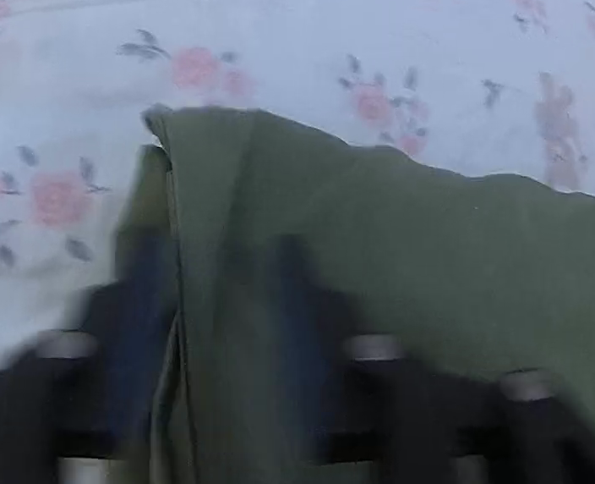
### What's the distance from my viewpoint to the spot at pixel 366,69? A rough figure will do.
23 centimeters

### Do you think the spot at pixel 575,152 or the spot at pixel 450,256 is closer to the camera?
The spot at pixel 450,256

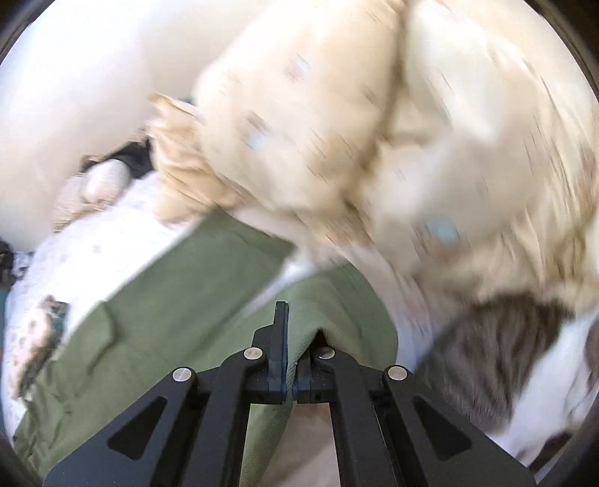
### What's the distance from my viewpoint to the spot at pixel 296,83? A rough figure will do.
22 centimeters

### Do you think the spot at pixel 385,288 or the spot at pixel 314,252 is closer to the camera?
The spot at pixel 385,288

